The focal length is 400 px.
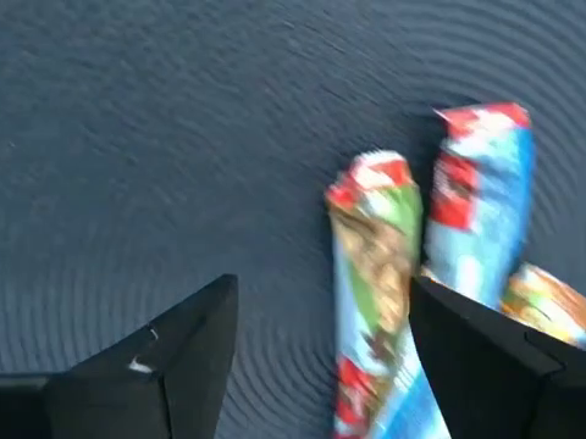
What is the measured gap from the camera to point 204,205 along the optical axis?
0.496ft

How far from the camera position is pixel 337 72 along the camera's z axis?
0.144 m

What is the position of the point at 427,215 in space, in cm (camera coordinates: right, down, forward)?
(5.4, -0.2, 16.0)

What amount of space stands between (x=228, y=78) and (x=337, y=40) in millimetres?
41

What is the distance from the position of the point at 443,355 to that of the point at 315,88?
0.329ft

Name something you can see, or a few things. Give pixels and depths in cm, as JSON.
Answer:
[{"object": "green-and-blue bar", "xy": [375, 281], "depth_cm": 14.7}]

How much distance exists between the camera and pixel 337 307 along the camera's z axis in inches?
6.75

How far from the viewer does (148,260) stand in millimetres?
154

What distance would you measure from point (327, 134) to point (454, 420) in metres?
0.103

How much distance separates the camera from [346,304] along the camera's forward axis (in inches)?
6.20

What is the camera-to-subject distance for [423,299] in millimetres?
95

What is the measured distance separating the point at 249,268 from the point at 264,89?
2.76 inches

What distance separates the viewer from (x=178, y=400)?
6.3 cm

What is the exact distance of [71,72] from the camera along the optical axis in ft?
0.430

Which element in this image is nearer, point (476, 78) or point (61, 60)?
point (61, 60)

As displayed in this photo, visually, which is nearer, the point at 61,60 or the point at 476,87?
the point at 61,60

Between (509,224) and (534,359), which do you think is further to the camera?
(509,224)

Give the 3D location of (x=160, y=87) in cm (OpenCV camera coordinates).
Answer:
(-4.6, -4.6, 13.7)
